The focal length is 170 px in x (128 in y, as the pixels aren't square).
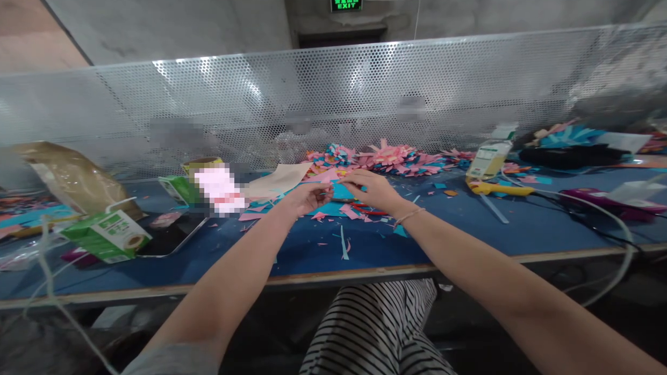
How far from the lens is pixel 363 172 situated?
1.011 ft

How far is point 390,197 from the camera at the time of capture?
0.969 ft

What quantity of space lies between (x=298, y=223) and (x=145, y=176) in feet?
2.739

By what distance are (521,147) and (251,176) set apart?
1.152 metres

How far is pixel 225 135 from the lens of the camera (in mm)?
1095

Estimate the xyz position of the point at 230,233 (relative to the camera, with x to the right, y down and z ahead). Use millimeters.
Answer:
(-220, 131, 355)

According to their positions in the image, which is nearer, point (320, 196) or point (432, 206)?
point (320, 196)

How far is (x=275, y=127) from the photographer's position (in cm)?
118.3

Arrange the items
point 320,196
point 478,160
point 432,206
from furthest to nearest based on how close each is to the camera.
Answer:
point 478,160, point 432,206, point 320,196

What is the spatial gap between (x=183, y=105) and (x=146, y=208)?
1.152 meters

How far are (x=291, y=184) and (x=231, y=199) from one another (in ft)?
0.651

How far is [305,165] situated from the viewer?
0.637 m

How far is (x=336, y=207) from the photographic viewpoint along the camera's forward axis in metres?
0.425

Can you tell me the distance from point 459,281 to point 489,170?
467 millimetres

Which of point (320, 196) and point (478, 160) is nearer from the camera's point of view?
point (320, 196)

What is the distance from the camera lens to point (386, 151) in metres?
0.612

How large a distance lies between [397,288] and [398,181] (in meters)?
0.372

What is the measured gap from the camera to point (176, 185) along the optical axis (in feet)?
1.476

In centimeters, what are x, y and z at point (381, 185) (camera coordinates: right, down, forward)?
(7.9, -0.3, 29.2)

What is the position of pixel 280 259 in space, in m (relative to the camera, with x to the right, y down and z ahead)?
(-0.090, 0.158, 0.284)

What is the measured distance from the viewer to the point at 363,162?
715 millimetres

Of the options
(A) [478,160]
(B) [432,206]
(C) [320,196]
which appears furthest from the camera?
(A) [478,160]
